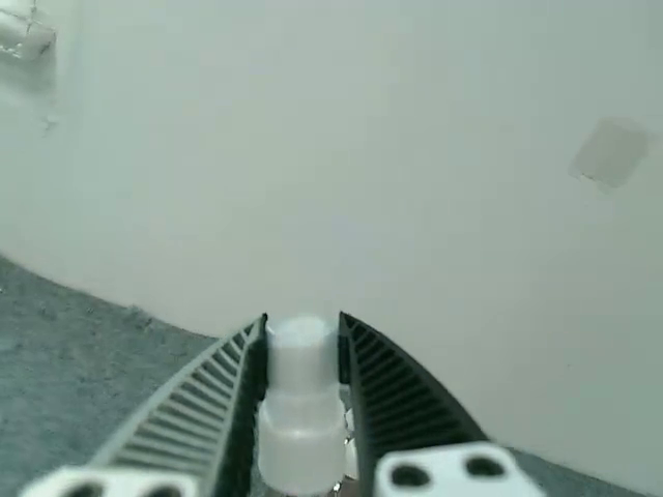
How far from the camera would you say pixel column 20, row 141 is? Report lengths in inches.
23.1 inches
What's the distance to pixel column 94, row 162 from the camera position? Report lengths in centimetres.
58.4 centimetres
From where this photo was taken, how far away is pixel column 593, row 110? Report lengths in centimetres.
46.2 centimetres
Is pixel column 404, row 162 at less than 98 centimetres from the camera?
Yes
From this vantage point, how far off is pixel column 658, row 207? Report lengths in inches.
19.6 inches
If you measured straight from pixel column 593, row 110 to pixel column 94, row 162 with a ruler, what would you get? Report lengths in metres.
0.566 metres
